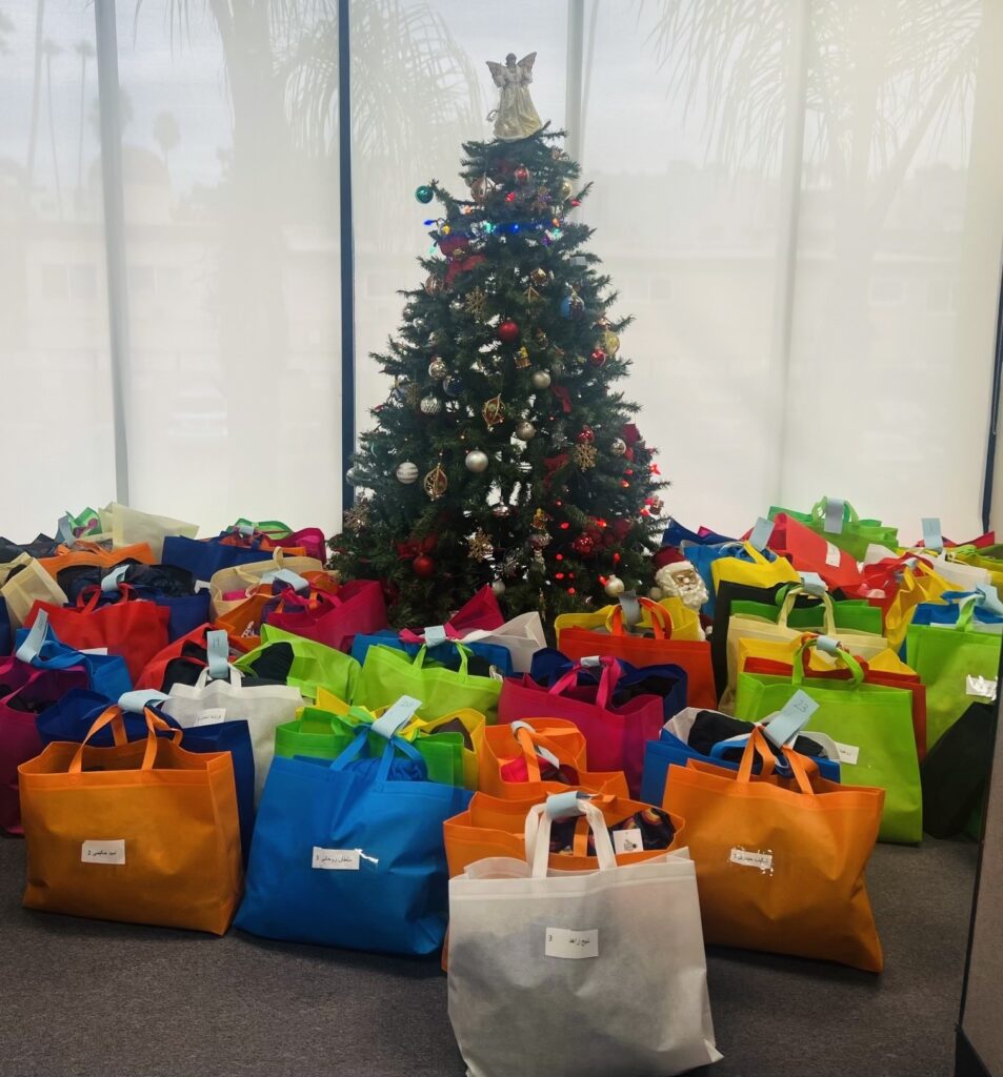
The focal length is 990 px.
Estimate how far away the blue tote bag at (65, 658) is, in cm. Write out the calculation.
Opposite edges: (21, 630), (127, 692)
True size ~ 30.5 cm
Apparent size = sqrt((127 - 21)**2 + (692 - 630)**2) = 123 px
Distance from the camera = focal length * true size / apparent size = 990 * 30.5 / 123 = 245.5 cm
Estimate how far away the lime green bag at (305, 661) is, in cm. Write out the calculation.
Opposite edges: (239, 656), (352, 700)
True size ~ 30.4 cm
Apparent size = sqrt((352 - 239)**2 + (700 - 656)**2) = 121 px
Distance from the camera = focal length * true size / apparent size = 990 * 30.4 / 121 = 248.7 cm
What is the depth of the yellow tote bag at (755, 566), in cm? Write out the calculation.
Opposite edges: (711, 576), (798, 572)
True size ~ 27.7 cm
Apparent size = sqrt((798 - 711)**2 + (576 - 572)**2) = 87 px
Distance from the camera = focal length * true size / apparent size = 990 * 27.7 / 87 = 315.2 cm
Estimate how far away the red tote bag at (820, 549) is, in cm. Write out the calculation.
Opposite edges: (772, 528), (860, 585)
True size ~ 37.2 cm
Apparent size = sqrt((860 - 772)**2 + (585 - 528)**2) = 105 px
Distance from the camera = focal length * true size / apparent size = 990 * 37.2 / 105 = 350.7 cm
